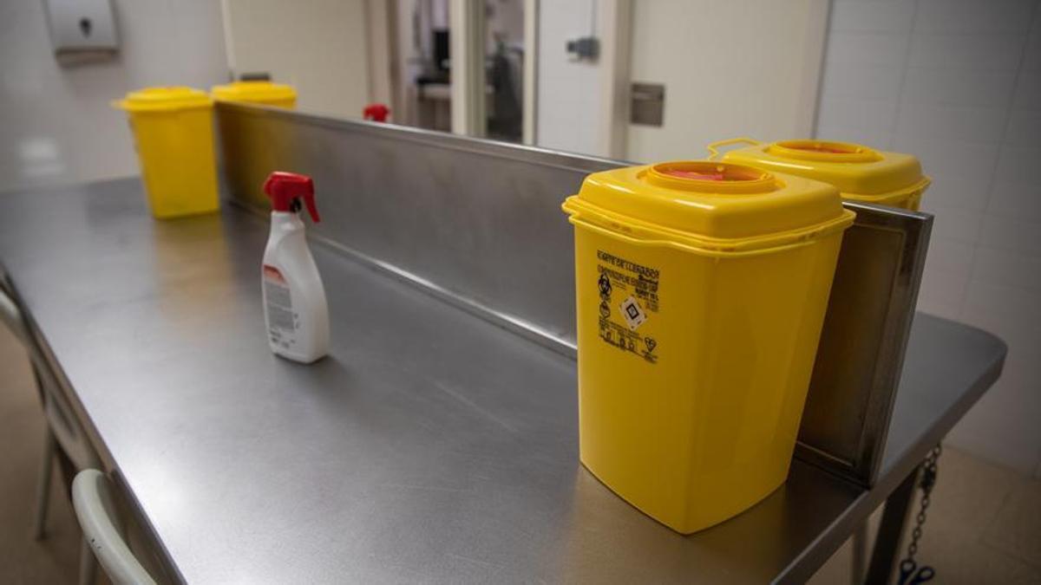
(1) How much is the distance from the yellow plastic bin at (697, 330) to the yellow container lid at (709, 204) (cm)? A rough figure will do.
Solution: 11 centimeters
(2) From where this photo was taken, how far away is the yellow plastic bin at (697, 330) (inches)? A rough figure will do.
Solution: 28 inches
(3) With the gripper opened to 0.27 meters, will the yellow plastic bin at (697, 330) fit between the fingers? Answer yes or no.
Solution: yes
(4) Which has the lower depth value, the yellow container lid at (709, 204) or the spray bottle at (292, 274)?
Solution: the yellow container lid
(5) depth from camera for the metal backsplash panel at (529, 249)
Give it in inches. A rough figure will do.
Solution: 45 inches
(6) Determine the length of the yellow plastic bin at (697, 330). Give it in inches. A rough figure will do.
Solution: 13 inches
